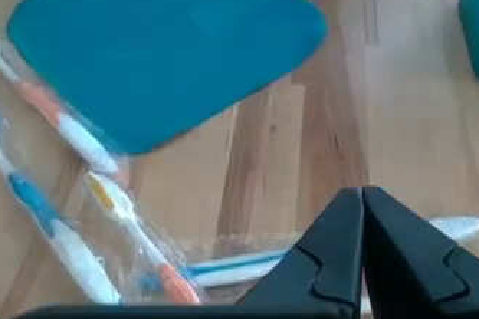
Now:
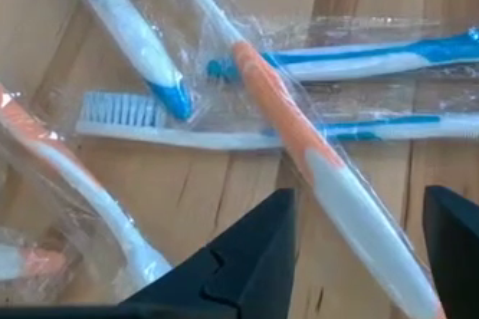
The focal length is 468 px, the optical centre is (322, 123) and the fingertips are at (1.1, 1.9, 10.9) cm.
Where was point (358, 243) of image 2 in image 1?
out of view
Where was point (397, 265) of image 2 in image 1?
out of view
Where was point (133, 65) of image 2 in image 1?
[82, 290]
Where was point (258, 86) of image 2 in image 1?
[176, 298]
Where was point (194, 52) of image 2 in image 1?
[129, 272]
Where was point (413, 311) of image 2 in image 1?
out of view
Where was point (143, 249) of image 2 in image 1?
out of view
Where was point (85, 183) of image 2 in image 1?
out of view
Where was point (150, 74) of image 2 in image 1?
[96, 296]
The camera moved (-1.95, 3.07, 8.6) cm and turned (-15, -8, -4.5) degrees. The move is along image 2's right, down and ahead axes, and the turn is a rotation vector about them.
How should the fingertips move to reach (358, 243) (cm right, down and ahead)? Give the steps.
Same point in image 1: out of view, so can't triangulate
Estimated depth ~ 14.3 cm
Right of the camera = (x - centre x) * depth / focal length = (358 - 322) * 14.3 / 468 = 1.1 cm
Down from the camera = (y - centre y) * depth / focal length = (243 - 123) * 14.3 / 468 = 3.7 cm
Offset = (right, down, depth) - fingertips = (1.1, 3.7, 14.3) - (1.1, 1.9, 10.9) = (0.0, 1.8, 3.4) cm
Is that point where the fingertips would close? no
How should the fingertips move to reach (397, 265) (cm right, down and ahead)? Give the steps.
Same point in image 1: out of view, so can't triangulate
Estimated depth ~ 14.1 cm
Right of the camera = (x - centre x) * depth / focal length = (397 - 322) * 14.1 / 468 = 2.3 cm
Down from the camera = (y - centre y) * depth / focal length = (265 - 123) * 14.1 / 468 = 4.3 cm
Offset = (right, down, depth) - fingertips = (2.3, 4.3, 14.1) - (1.1, 1.9, 10.9) = (1.2, 2.4, 3.2) cm
Is that point where the fingertips would close? no
